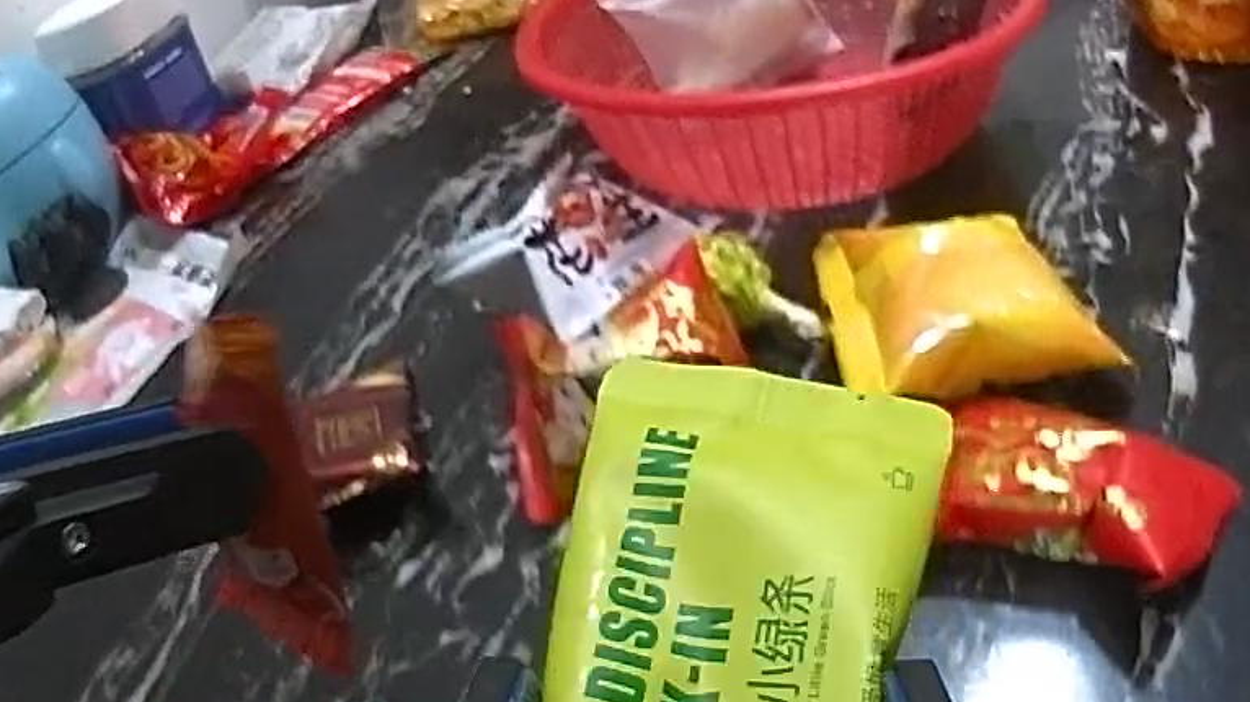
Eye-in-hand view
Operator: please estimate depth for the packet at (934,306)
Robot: 23.0 cm.
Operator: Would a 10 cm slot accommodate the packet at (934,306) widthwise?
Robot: Yes.
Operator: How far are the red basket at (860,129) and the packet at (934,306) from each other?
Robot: 7.5 cm.
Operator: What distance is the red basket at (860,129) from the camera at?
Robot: 27.8 cm.
